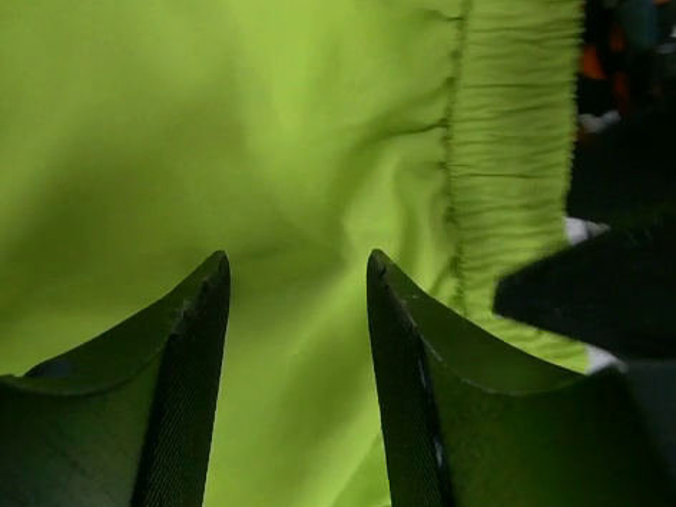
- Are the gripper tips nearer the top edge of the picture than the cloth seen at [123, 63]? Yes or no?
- No.
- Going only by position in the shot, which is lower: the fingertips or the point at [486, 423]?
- In the shot, the point at [486, 423] appears lower than the fingertips.
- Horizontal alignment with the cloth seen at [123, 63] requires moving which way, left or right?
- I'd say left.
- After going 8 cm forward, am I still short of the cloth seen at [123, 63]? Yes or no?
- no
